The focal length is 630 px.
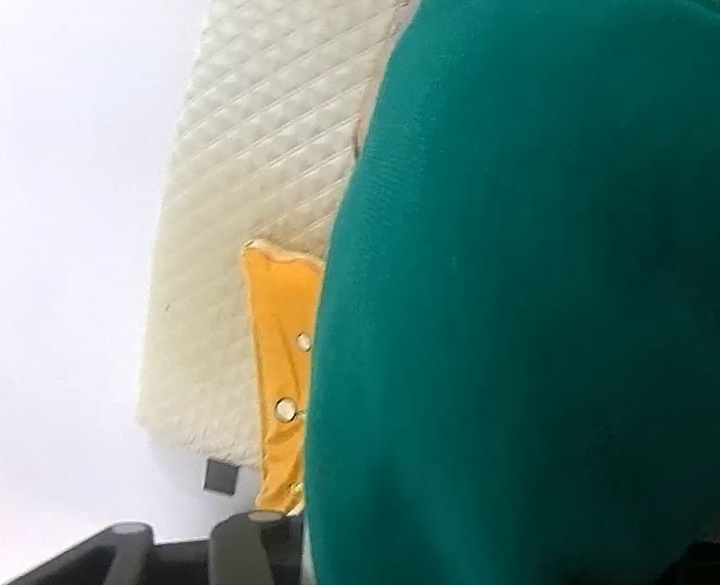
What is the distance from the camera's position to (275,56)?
1.101 meters

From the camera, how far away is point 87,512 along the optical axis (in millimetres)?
1719

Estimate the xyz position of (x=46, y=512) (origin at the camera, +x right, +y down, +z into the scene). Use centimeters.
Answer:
(-99.5, 64.8, 167.7)

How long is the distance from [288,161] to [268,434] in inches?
21.74

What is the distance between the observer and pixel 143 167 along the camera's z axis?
127.3cm

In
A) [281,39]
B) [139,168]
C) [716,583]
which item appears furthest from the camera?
[139,168]

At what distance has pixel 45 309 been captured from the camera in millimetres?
1438

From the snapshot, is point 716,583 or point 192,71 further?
point 192,71

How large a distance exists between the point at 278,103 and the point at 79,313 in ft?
2.399

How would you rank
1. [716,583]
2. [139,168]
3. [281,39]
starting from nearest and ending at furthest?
[716,583] < [281,39] < [139,168]

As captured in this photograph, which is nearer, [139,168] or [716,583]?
[716,583]

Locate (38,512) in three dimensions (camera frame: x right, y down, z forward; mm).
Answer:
(-1016, 644, 1659)

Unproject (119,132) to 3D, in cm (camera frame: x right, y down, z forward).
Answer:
(-52.4, -34.7, 124.7)

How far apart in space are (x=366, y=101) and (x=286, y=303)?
1.297 ft

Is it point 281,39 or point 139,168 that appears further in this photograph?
point 139,168

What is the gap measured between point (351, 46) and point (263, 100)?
19.3 cm

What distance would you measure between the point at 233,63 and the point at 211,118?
0.116m

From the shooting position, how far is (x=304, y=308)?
44.43 inches

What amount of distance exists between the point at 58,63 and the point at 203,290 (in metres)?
0.613

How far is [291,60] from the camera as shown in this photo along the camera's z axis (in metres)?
1.098

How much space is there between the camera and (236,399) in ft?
4.555

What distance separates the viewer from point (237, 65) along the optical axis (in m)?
1.119

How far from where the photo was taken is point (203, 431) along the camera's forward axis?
1.452m
